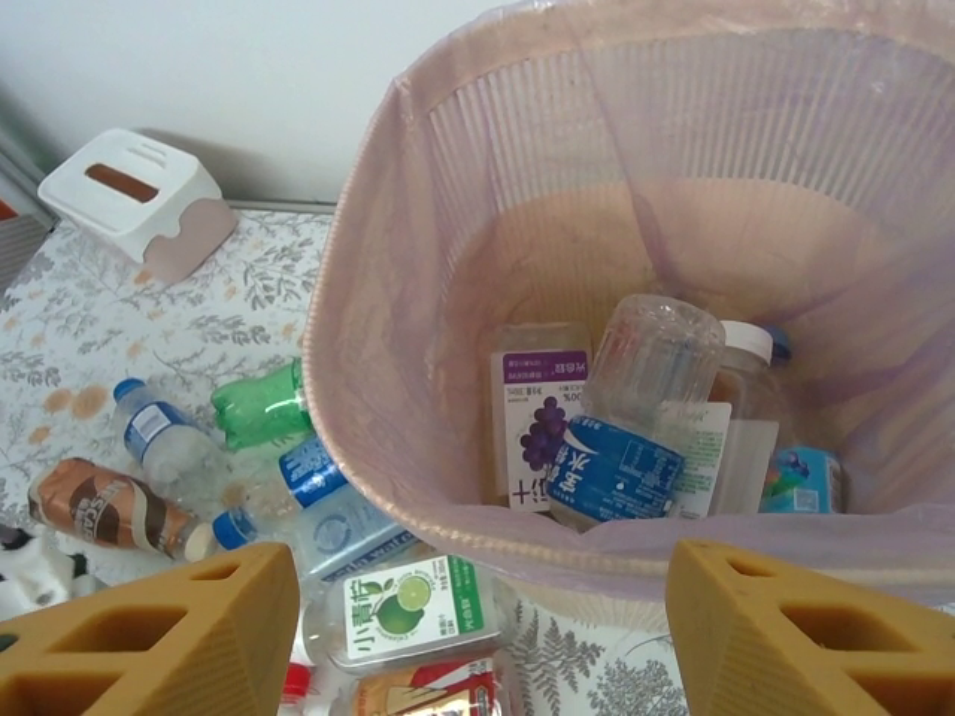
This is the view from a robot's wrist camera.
Distance check: which is closer to the gripper's fingertips, the lime-picture label at [391, 615] or the blue label at [620, 467]?
[A] the lime-picture label
[B] the blue label
B
Does the pink liner at [449, 224] sit right of your fingertips?
[A] Yes
[B] No
B
Relative to the bin at [449, 525], where is the purple label at [540, 391] along the camera's left/right, up/down and forward/back axes?
[A] 4.5 centimetres left; 2.2 centimetres down; 20.5 centimetres forward
[B] 4.5 centimetres left; 2.2 centimetres up; 20.5 centimetres forward
[C] 4.5 centimetres right; 2.2 centimetres down; 20.5 centimetres forward
[D] 4.5 centimetres right; 2.2 centimetres up; 20.5 centimetres forward
D
The pink liner at [449, 224] stays where it is. Does the blue label at [620, 467] need to move up or down in the image to get there?
[A] down
[B] up
B
